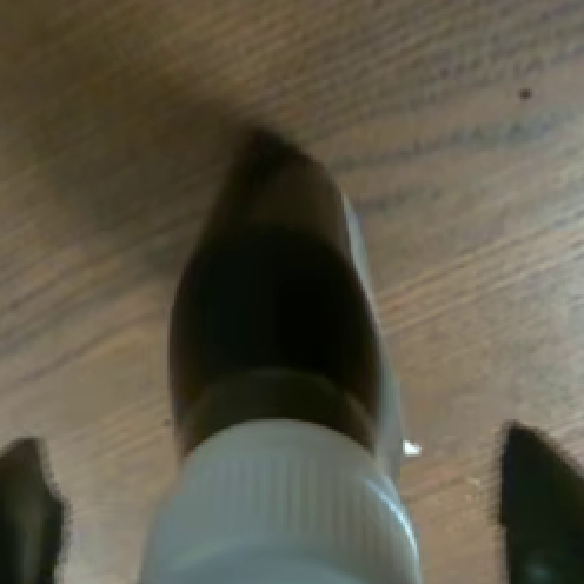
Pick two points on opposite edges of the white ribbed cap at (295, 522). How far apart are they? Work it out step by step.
Real span ≈ 2.6 cm
Opposite edges: (156, 522), (410, 522)
Span in pixels = 410 − 156 = 254 px
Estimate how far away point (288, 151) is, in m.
0.172
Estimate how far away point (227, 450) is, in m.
0.082
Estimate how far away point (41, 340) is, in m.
0.191
